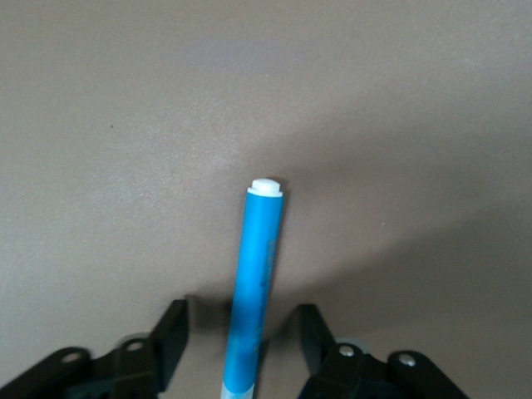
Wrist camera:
measured fingertip distance to the blue marker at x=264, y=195: 69 mm
